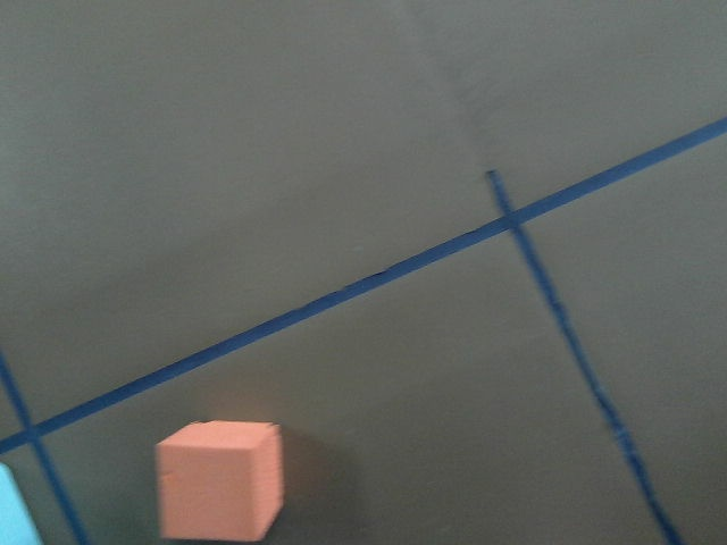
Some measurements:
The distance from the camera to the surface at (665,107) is 37 cm.
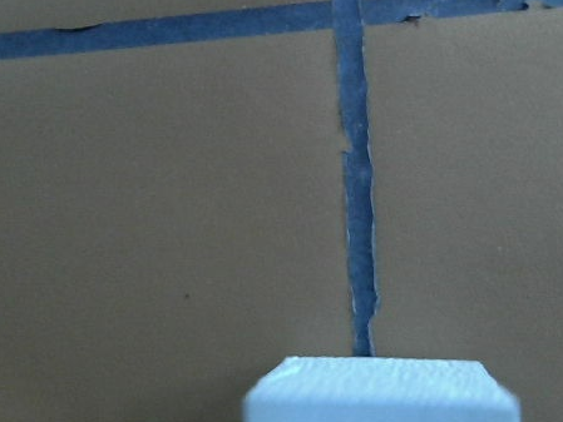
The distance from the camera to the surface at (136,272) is 20 cm.
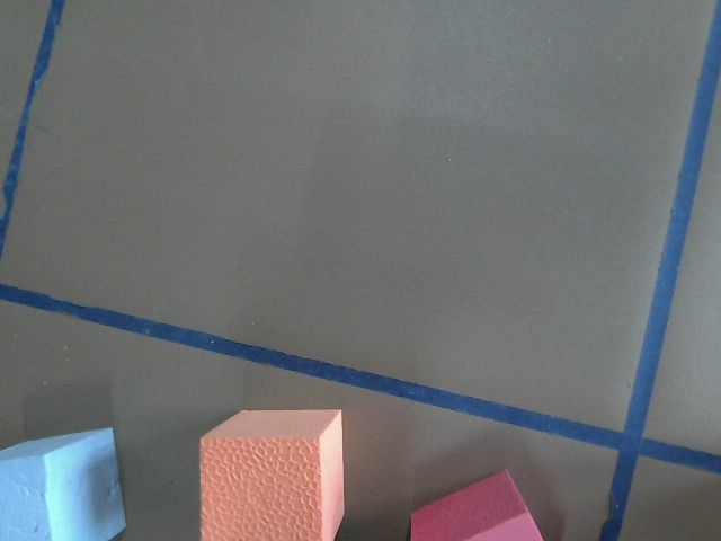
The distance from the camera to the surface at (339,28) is 31 cm.
